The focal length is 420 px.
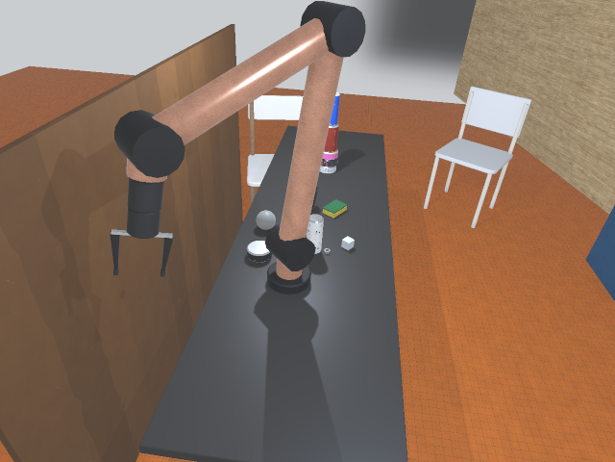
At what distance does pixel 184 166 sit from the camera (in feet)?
5.706

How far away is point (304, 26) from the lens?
93.5 centimetres

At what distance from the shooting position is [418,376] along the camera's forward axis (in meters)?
1.961

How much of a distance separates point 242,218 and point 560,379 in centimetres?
202.0

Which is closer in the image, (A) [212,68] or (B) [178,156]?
(B) [178,156]

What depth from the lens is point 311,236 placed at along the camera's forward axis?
1.403 m

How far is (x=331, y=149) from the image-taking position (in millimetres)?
1898

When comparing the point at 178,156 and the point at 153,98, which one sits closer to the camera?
the point at 178,156

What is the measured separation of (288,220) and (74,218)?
544 millimetres

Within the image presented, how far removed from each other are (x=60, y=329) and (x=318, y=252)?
784 mm

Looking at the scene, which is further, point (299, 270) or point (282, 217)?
point (299, 270)

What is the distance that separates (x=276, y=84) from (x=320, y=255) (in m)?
0.665

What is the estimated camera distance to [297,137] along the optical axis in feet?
3.560

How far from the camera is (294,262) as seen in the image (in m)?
1.214

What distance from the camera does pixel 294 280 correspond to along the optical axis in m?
1.276

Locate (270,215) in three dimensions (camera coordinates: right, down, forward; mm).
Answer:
(-133, -57, 1520)

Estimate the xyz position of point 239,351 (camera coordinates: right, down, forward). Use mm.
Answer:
(-175, 311, 1087)
